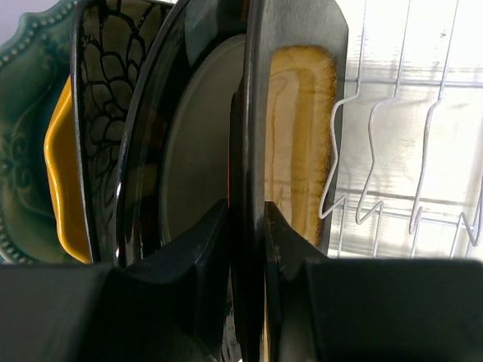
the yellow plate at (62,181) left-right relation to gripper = Left.
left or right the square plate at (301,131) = Right.
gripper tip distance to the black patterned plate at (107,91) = 76 mm.
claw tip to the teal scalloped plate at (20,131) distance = 125 mm.
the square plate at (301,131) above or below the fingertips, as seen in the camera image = Above.
